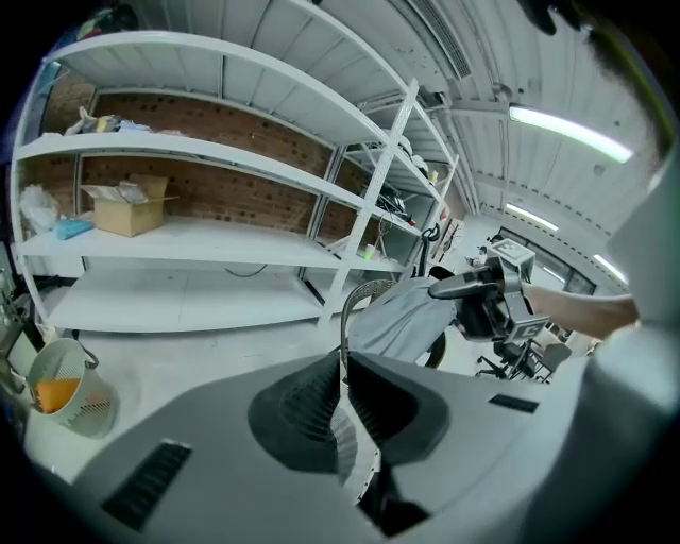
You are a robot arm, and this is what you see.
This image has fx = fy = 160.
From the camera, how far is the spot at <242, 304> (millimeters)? 950
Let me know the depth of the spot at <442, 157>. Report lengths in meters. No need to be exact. 1.26
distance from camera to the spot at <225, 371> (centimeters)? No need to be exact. 68
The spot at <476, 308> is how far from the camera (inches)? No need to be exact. 8
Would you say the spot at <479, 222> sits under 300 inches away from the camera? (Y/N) Y
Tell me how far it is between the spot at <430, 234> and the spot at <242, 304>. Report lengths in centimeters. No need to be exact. 170
